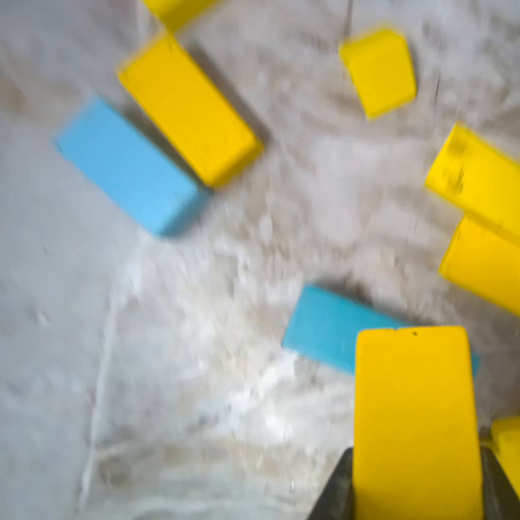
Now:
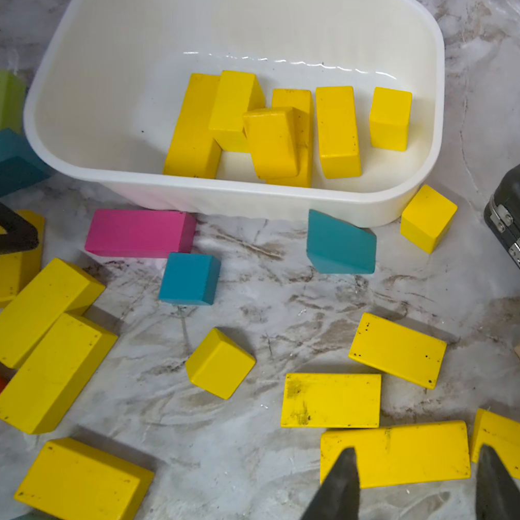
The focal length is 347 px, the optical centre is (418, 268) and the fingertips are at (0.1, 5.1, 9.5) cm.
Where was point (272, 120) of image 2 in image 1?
out of view
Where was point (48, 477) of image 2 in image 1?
[160, 74]
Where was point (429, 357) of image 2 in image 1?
out of view
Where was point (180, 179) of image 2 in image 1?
out of view
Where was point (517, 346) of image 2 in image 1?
out of view
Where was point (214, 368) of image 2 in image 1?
[375, 68]
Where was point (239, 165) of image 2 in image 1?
out of view
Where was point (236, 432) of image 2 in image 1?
[365, 160]
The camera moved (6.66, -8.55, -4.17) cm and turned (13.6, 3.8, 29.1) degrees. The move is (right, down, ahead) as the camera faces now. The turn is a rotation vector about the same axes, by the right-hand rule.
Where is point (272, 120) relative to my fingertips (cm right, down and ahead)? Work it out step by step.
In image 1: out of view, so can't triangulate
Depth by eye ~ 23.6 cm
Right of the camera ~ -9.9 cm
Down from the camera ~ -9.4 cm
From the fingertips = (right, down, depth) - fingertips = (-9.9, -9.4, 23.6) - (0.1, 5.1, 9.5) = (-10.0, -14.5, 14.1) cm
Is that point where the fingertips would close? no
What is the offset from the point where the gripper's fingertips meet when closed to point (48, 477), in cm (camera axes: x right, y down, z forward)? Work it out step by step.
In image 1: (160, 74)
Lens distortion: small, but non-square pixels can throw off triangulation
Depth by eye ~ 19.4 cm
Right of the camera ~ -20.7 cm
Down from the camera ~ 10.9 cm
From the fingertips = (right, down, depth) - fingertips = (-20.7, 10.9, 19.4) - (0.1, 5.1, 9.5) = (-20.8, 5.8, 9.9) cm
Is that point where the fingertips would close? no
